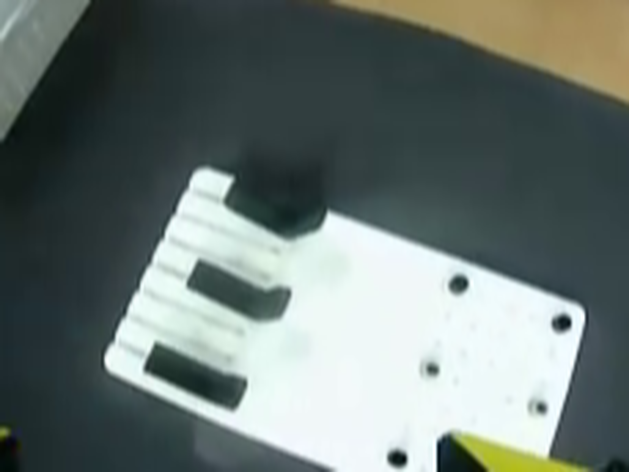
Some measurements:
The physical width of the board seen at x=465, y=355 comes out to 159 mm.
